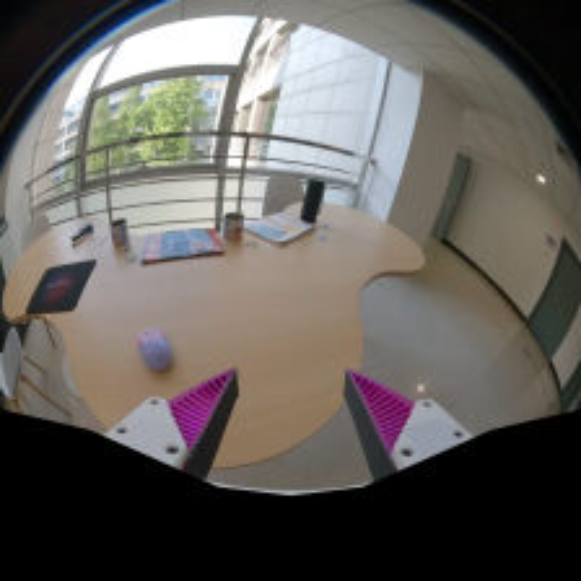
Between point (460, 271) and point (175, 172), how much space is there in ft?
14.533

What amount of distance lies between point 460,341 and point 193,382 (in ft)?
7.666

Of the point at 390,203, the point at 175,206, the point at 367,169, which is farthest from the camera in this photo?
the point at 367,169

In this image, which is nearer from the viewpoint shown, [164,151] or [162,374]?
[162,374]

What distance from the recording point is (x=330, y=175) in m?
2.235

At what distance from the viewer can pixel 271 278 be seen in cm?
63.9

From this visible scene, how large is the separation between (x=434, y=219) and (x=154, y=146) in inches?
126.67

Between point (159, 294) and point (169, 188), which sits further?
point (169, 188)

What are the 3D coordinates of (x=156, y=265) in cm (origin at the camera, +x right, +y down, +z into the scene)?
(-39.7, -7.1, 58.8)

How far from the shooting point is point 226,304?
1.721 feet

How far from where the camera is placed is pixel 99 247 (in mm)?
605

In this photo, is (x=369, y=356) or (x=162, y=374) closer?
(x=162, y=374)

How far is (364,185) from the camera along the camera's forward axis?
2301 mm

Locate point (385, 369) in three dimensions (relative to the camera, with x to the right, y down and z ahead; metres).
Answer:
(0.640, 0.542, 1.383)

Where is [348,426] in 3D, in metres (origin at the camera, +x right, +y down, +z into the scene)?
(0.314, 0.742, 1.039)

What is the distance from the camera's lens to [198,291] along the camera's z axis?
1.764 feet

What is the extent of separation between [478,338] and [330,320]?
2.399m

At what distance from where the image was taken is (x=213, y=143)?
1.608m

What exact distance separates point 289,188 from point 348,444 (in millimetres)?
1806

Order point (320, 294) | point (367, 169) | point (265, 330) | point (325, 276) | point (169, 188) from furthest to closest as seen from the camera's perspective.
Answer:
point (367, 169), point (169, 188), point (325, 276), point (320, 294), point (265, 330)

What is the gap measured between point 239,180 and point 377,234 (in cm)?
135.6

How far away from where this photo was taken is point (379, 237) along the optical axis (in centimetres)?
112.2

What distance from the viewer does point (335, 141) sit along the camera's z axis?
222.4 centimetres
